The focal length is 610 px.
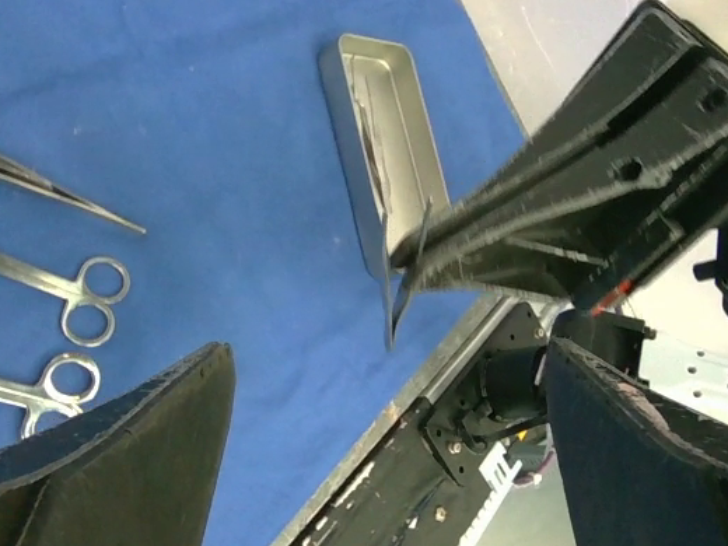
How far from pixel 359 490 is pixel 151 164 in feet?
0.884

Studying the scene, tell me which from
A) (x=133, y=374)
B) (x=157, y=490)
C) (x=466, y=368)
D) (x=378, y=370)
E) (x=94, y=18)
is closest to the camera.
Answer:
(x=157, y=490)

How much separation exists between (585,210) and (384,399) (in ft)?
0.954

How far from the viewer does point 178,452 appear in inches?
4.26

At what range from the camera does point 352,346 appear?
0.462 meters

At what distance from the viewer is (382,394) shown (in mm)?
471

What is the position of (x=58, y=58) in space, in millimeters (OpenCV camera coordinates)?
(-181, -127, 366)

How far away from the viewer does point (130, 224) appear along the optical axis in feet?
1.212

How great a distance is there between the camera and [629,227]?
0.215 metres

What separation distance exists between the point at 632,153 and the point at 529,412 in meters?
0.350

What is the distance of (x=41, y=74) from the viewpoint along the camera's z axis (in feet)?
1.174

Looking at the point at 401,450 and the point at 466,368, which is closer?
the point at 401,450

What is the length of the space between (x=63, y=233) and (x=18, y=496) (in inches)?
12.50

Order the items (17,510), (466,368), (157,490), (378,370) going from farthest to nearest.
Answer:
(466,368)
(378,370)
(157,490)
(17,510)

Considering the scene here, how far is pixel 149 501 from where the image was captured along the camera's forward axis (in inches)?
3.80

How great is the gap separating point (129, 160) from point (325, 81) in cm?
18.4

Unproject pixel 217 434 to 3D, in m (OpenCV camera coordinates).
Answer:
(-0.032, 0.036, 0.135)

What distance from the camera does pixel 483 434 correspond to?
52.7 centimetres

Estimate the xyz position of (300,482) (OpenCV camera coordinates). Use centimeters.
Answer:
(-4.3, 14.2, 41.0)

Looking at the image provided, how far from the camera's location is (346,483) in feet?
1.456

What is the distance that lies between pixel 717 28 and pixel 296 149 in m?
0.317

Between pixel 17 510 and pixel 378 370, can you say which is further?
pixel 378 370
